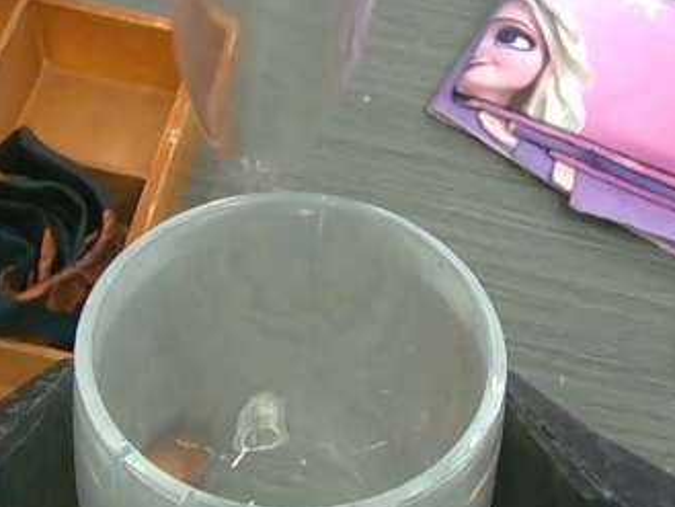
Q: How far from the point at (360, 315) is the point at (507, 284), in inches? Just the number.
A: 10
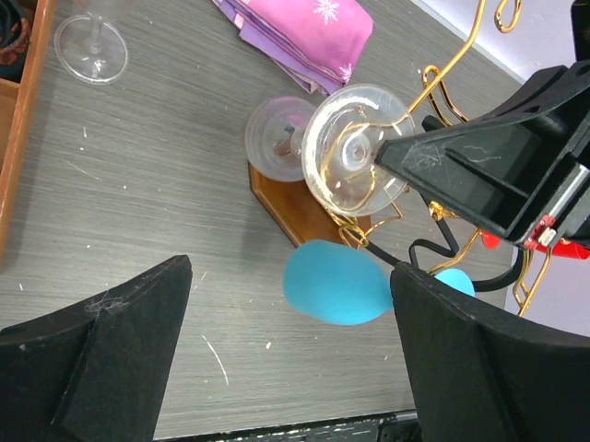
Q: How far from the point at (91, 195) is the point at (535, 90), in inches? Just the number.
A: 16
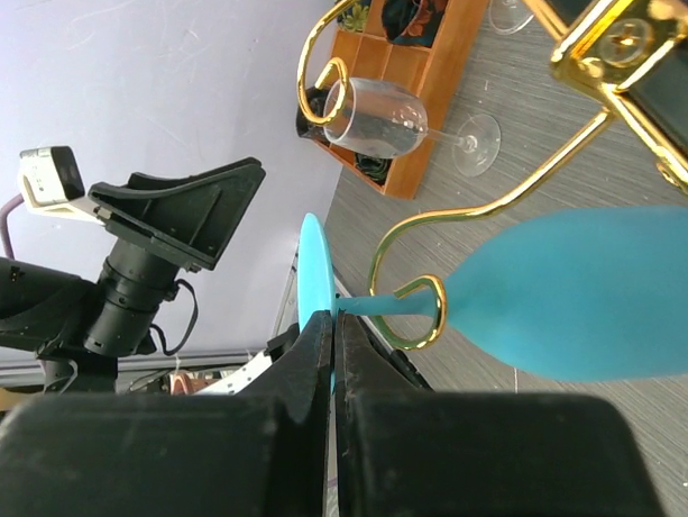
Q: How far from the point at (225, 163) is the point at (132, 121), in inches? Just the number.
A: 6
